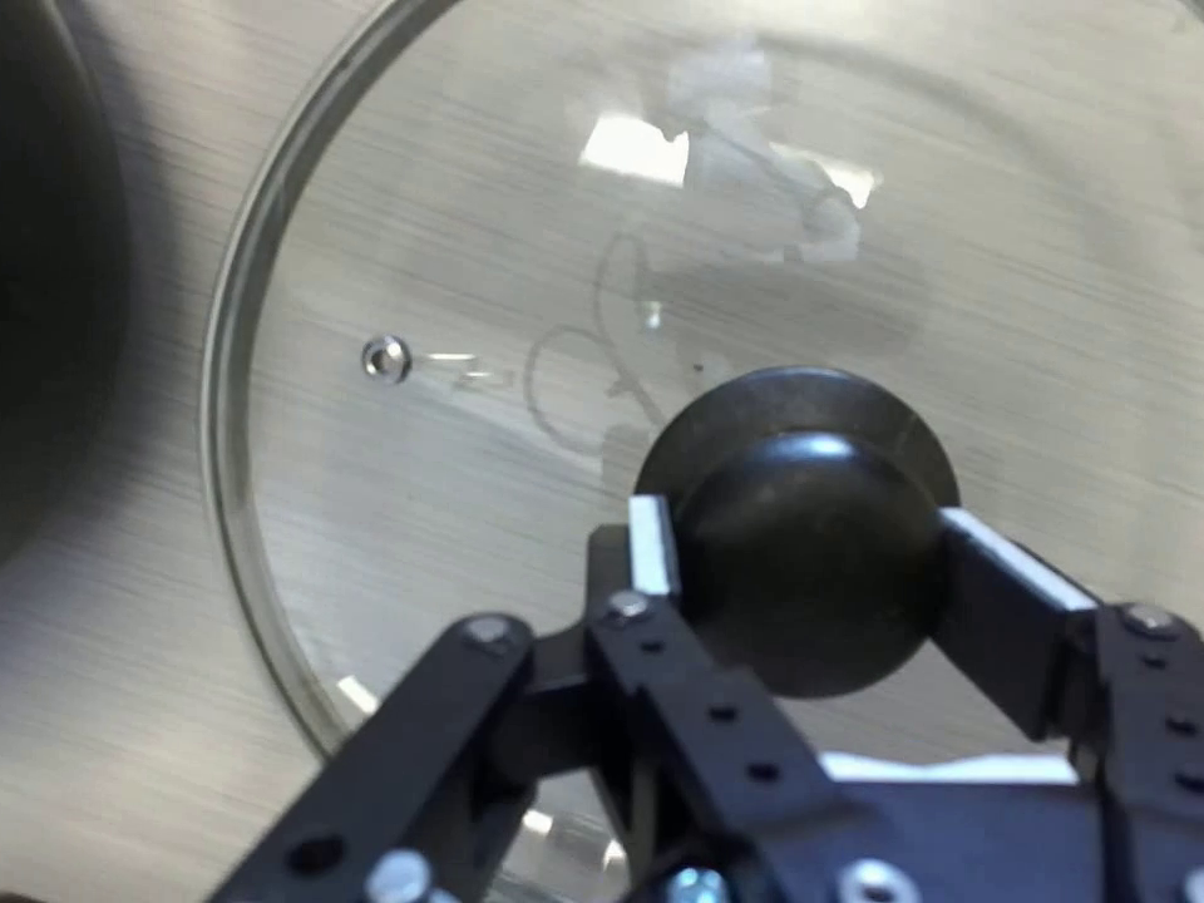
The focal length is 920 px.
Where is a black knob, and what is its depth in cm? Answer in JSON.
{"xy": [813, 565], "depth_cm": 14.4}
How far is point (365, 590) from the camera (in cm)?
28.4
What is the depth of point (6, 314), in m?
0.19
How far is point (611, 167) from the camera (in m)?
0.25
